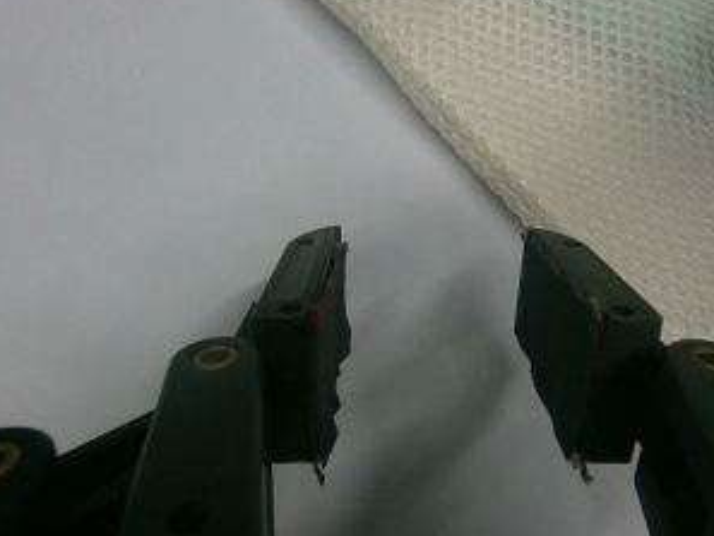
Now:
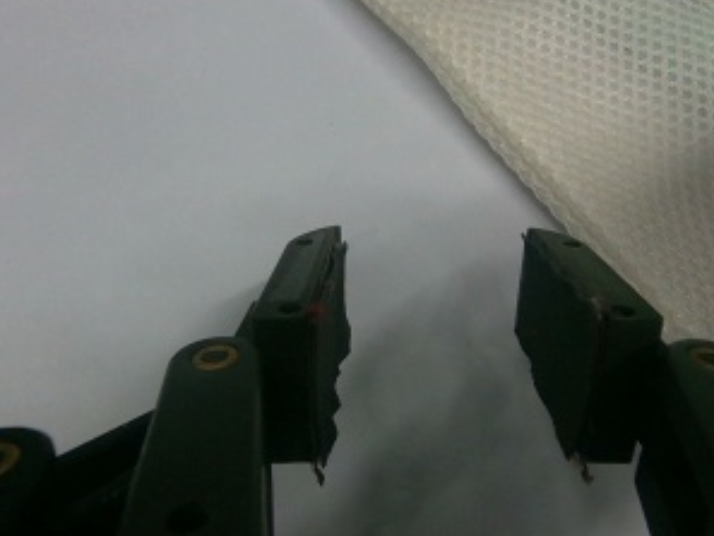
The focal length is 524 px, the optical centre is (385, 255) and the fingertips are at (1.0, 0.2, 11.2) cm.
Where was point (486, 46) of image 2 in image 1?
[434, 32]
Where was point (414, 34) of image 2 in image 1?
[360, 23]
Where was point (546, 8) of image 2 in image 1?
out of view
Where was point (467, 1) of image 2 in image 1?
out of view
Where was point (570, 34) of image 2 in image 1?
[522, 16]
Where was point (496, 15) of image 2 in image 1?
out of view
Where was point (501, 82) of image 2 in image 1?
[450, 69]
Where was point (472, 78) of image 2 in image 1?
[420, 65]
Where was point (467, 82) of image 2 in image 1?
[416, 71]
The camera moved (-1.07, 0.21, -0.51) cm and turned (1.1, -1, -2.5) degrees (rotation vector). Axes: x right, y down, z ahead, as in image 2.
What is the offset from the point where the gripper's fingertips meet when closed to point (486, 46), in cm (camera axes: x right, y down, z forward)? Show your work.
Same point in image 1: (434, 32)
Lens distortion: small
Without the rotation = (434, 32) rotated by (-1.1, 1, 2.5) degrees = (452, 46)
Parallax in x = 452 - 486 = -34 px
Pixels from centre = 452 - 385 = 67 px
Depth = (focal length · move right - pixels from centre · move ahead) / parallax = (524 · (-1.07) - 67 · (-0.51)) / (-34) = (-560.68 - (-34.17)) / (-34) = -526.51 / (-34) = 15.5 cm
Right of the camera = (x - centre x) · depth / focal length = (486 - 385) · 15.5 / 524 = 3.0 cm
Down from the camera = (y - centre y) · depth / focal length = (46 - 255) · 15.5 / 524 = -6.2 cm
Offset = (right, down, depth) - fingertips = (3.0, -6.2, 15.5) - (1.0, 0.2, 11.2) = (2.0, -6.4, 4.3) cm
Between the fingers? no
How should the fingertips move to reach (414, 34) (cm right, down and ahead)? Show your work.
Same point in image 1: (360, 23)
Lens distortion: small
Without the rotation = (360, 23) rotated by (-1.1, 1, 2.5) degrees = (379, 34)
Parallax in x = 379 - 414 = -35 px
Pixels from centre = 379 - 385 = -6 px
Depth = (focal length · move right - pixels from centre · move ahead) / parallax = (524 · (-1.07) - (-6) · (-0.51)) / (-35) = (-560.68 - 3.06) / (-35) = -563.74 / (-35) = 16.1 cm
Right of the camera = (x - centre x) · depth / focal length = (414 - 385) · 16.1 / 524 = 0.9 cm
Down from the camera = (y - centre y) · depth / focal length = (34 - 255) · 16.1 / 524 = -6.8 cm
Offset = (right, down, depth) - fingertips = (0.9, -6.8, 16.1) - (1.0, 0.2, 11.2) = (-0.1, -7.0, 4.9) cm
Between the fingers? no
